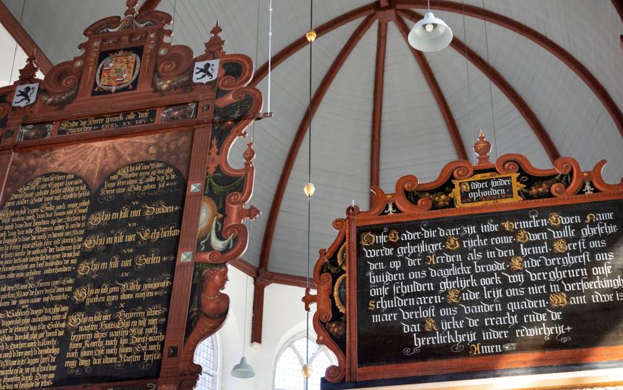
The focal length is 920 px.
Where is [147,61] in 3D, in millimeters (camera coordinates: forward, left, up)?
(9947, 1772, 1447)

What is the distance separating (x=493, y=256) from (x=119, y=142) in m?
3.98

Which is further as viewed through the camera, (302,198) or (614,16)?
(302,198)

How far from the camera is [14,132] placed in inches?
385

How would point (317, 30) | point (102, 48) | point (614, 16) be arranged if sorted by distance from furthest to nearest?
point (317, 30)
point (614, 16)
point (102, 48)

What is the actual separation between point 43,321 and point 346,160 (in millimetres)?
12066

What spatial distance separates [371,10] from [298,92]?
88.6 inches

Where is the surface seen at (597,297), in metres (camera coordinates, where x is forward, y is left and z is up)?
(7.69, -2.38, -0.86)

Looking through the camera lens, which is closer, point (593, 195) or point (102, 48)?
point (593, 195)

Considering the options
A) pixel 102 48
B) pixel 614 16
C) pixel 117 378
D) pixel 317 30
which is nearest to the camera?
pixel 117 378

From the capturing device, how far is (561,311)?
7.69m

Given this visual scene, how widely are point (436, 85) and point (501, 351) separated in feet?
39.7

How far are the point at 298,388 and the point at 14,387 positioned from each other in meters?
11.6

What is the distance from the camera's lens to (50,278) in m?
8.73

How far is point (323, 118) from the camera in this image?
768 inches

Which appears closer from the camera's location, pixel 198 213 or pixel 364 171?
pixel 198 213

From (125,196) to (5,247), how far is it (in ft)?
4.20

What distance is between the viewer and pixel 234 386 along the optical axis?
1849cm

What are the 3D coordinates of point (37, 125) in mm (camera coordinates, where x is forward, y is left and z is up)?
(9809, 2929, 739)

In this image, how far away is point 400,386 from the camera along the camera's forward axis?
7.46 m

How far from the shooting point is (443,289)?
26.4 ft

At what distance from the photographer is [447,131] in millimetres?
19505

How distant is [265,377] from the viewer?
62.2 ft
